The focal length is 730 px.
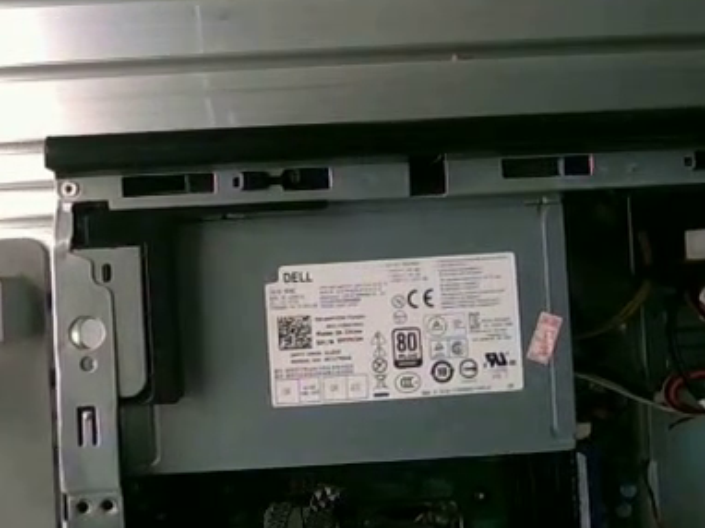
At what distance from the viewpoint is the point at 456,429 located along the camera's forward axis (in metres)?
0.229

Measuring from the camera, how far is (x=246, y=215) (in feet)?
0.720

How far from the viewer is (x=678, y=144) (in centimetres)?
23.0

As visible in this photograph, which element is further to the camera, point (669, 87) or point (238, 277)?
point (669, 87)

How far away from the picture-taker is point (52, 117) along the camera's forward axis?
0.362m

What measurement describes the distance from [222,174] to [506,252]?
90 millimetres

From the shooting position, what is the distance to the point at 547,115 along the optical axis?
223 millimetres

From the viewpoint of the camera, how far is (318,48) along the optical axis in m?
0.383

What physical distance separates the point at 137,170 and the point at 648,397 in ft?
0.941

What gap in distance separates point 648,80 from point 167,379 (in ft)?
1.041

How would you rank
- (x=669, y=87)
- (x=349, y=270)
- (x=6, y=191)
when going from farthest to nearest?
1. (x=669, y=87)
2. (x=6, y=191)
3. (x=349, y=270)

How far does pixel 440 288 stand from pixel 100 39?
0.243m

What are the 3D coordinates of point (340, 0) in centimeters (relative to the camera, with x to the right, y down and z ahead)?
(-0.7, -13.9, 38.5)

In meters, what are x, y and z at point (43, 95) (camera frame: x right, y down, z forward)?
(-0.160, -0.088, 0.361)

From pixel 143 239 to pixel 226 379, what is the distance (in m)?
0.049

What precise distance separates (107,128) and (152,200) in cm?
18.1

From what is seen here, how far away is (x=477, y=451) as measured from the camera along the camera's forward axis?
230 millimetres

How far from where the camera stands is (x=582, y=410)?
0.381 m

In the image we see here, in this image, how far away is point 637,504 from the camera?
1.281 feet

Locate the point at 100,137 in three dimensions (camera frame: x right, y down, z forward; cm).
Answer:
(-7.2, -3.6, 20.2)

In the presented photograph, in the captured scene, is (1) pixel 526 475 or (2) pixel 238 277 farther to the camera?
(1) pixel 526 475

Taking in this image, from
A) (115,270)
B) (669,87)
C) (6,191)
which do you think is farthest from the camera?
(669,87)
